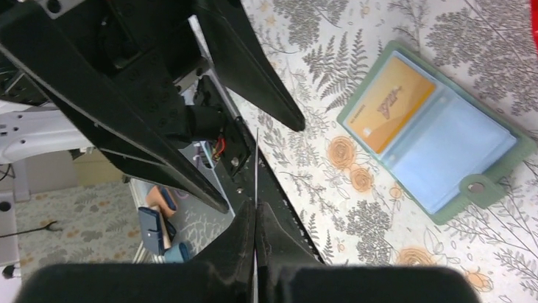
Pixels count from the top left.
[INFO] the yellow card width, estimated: 5 centimetres
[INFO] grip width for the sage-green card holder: 10 centimetres
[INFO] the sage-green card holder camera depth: 28 centimetres
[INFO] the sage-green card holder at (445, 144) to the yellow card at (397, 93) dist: 7 centimetres
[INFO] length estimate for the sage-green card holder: 17 centimetres
